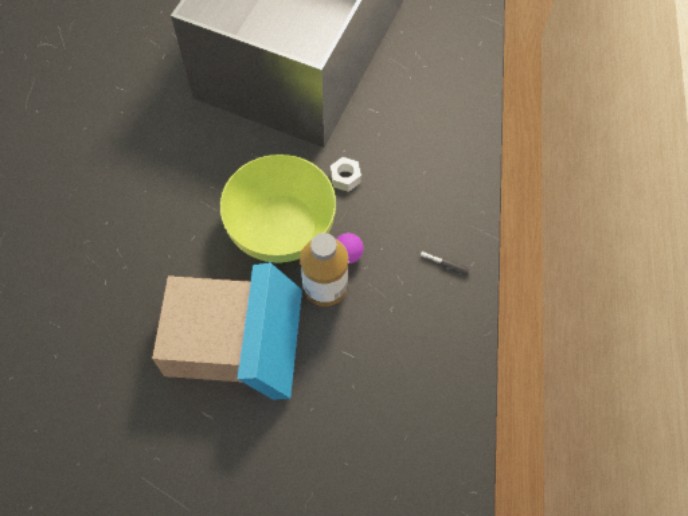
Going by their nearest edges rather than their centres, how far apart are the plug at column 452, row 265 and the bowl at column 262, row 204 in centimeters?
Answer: 12.4
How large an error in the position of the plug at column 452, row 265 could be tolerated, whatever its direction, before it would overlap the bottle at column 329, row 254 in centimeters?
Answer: 10.3
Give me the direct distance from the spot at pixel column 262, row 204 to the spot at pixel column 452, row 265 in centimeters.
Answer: 27.2
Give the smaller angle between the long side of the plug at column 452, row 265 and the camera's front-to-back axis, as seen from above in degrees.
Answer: 66
